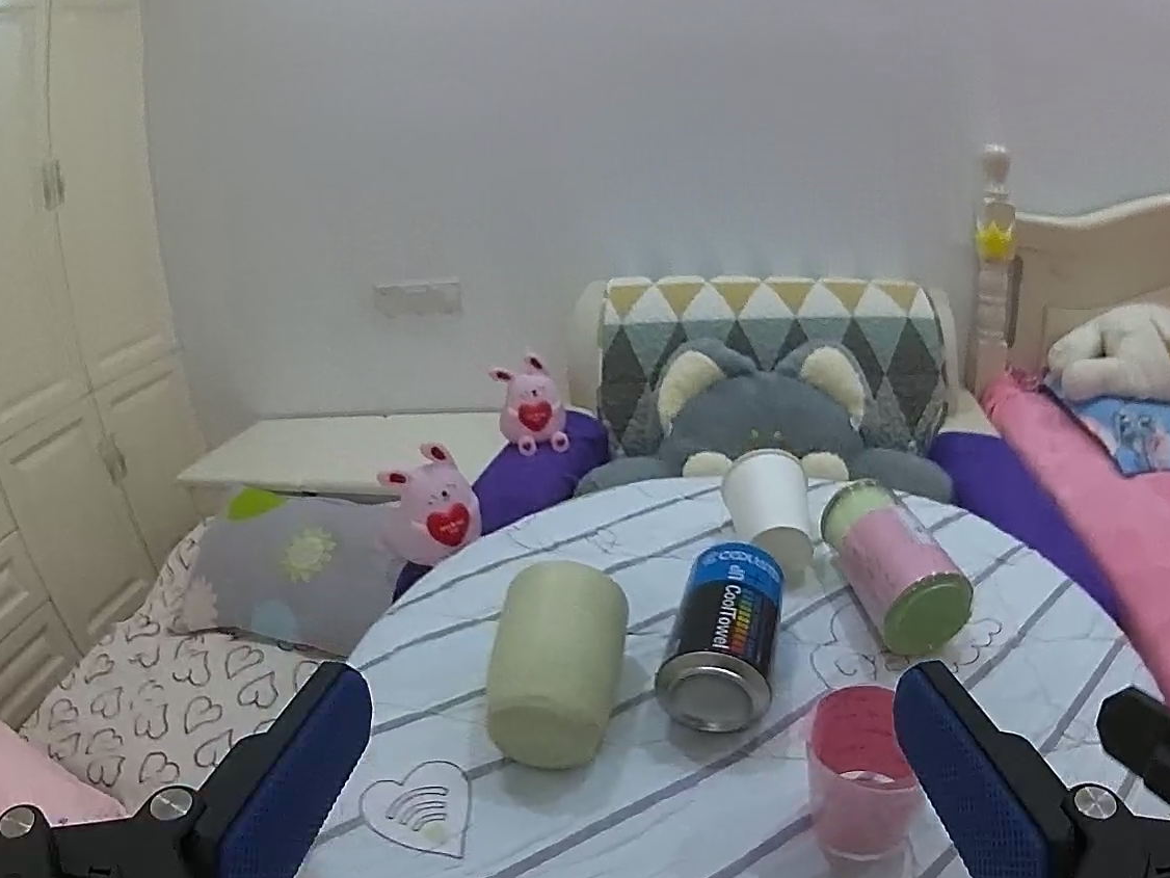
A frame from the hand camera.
What is the distance between the camera and the white paper cup at 766,490? I need it in inches. Just the number. Answer: 19
How far should the jaws open to grab the blue-black can at 714,673? I need it in inches. Just the number. Answer: 2
Which is the more faraway one, the blue-black can at 714,673 or the grey plush at 748,411? Answer: grey plush
